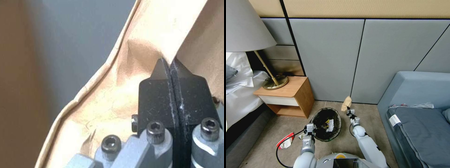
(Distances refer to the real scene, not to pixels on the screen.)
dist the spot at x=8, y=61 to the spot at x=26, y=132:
13.7 centimetres
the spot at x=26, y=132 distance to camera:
58.2 centimetres
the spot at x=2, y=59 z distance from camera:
51.7 centimetres
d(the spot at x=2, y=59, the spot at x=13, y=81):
4.5 centimetres
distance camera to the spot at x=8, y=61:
52.8 centimetres
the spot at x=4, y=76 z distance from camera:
52.5 centimetres
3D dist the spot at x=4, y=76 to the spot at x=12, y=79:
1.8 centimetres
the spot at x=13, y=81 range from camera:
54.3 centimetres
